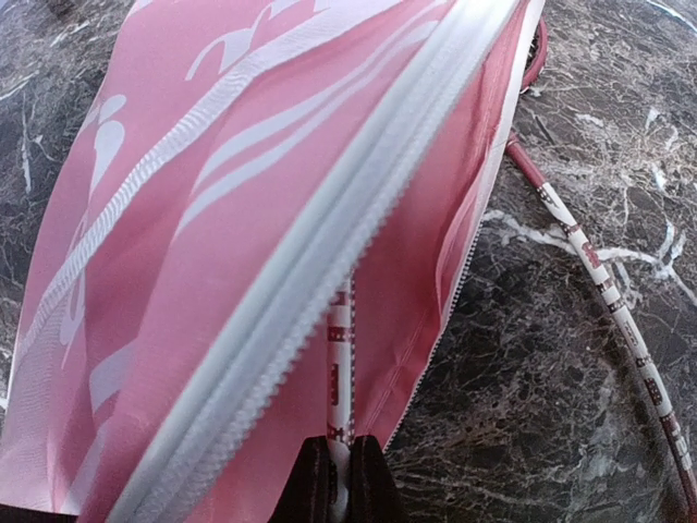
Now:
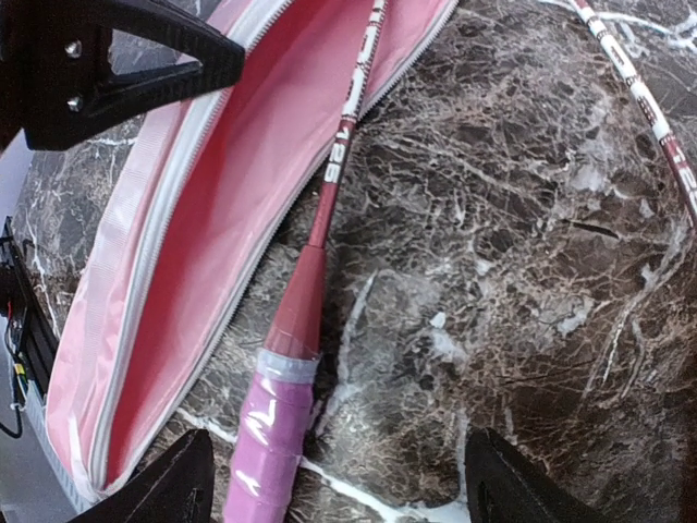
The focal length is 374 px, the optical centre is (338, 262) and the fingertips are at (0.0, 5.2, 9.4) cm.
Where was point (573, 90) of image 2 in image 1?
[582, 375]
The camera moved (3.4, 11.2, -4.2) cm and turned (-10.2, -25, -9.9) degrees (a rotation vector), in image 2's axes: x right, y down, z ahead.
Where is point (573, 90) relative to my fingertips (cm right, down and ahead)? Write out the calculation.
Match in image 1: (582, 375)
Lens distortion: too large to triangulate
Depth ~ 11.7 cm
Right of the camera ~ 9.3 cm
Down from the camera ~ -6.8 cm
From the fingertips = (right, down, depth) - fingertips = (9.3, -6.8, 11.7) - (0.0, 5.2, 9.4) = (9.3, -12.0, 2.3) cm
If I closed now, would that point be between the fingertips? no
